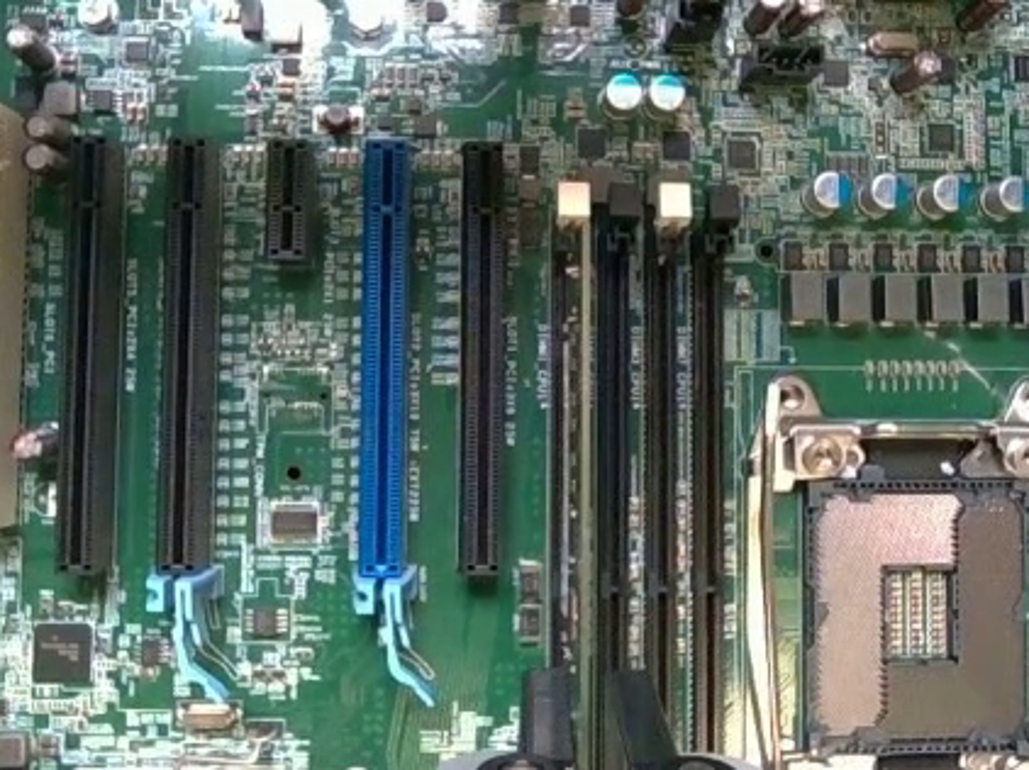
Please work out how wide the CPU socket at pixel (x=918, y=588) is.
=> 0.049 metres
Depth estimate for the CPU socket at pixel (x=918, y=588), please.
=> 0.210 metres
